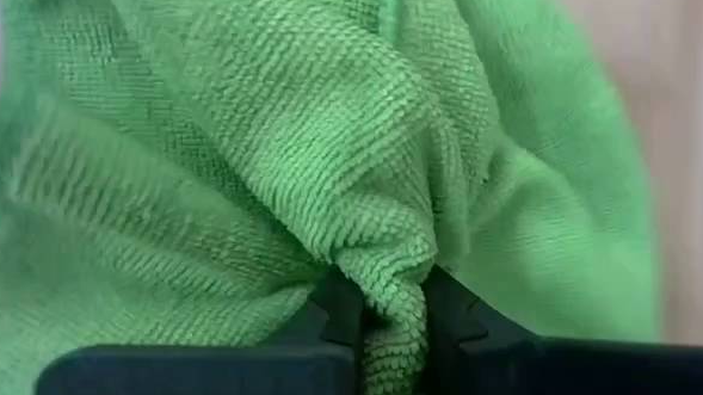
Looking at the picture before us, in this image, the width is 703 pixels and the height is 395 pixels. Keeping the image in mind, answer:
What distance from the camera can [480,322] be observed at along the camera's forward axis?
0.066m

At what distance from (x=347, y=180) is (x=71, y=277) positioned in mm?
72

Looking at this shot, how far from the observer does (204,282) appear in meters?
0.093

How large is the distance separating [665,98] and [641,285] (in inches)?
2.26

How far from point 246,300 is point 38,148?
0.193 feet

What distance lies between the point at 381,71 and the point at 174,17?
4.6 centimetres

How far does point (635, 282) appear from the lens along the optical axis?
11.4cm

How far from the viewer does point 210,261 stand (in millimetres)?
94

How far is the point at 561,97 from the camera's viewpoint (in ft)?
0.360

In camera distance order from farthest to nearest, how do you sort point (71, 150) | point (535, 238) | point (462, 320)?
point (535, 238), point (71, 150), point (462, 320)

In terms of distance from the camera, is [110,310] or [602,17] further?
[602,17]

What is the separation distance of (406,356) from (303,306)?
0.93 inches

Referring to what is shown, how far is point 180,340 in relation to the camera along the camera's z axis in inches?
3.40

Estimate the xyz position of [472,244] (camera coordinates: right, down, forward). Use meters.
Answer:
(0.034, 0.013, 0.108)

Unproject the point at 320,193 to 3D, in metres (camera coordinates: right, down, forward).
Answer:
(-0.007, -0.001, 0.083)

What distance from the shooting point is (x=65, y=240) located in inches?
3.58

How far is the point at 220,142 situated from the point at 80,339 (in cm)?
5.7

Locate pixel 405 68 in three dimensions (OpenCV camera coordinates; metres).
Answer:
(0.012, -0.028, 0.084)

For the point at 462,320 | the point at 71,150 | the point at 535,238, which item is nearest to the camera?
the point at 462,320

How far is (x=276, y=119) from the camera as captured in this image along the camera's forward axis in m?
0.086

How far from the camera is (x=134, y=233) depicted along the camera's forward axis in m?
0.092

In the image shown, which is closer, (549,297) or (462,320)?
(462,320)

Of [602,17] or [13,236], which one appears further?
[602,17]
